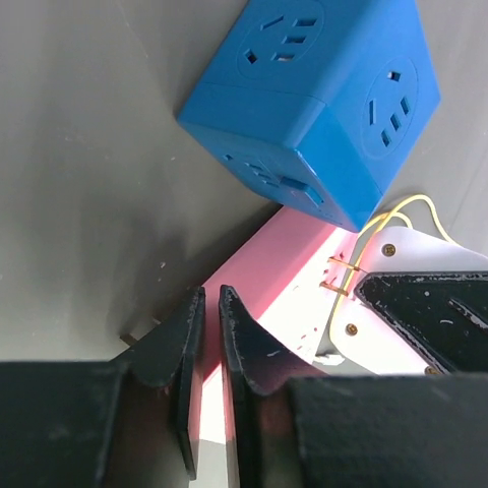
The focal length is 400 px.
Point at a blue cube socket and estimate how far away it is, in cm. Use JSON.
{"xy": [315, 101], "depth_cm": 10.5}
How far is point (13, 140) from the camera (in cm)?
11.5
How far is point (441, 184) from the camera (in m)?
0.32
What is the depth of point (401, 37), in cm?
11.3
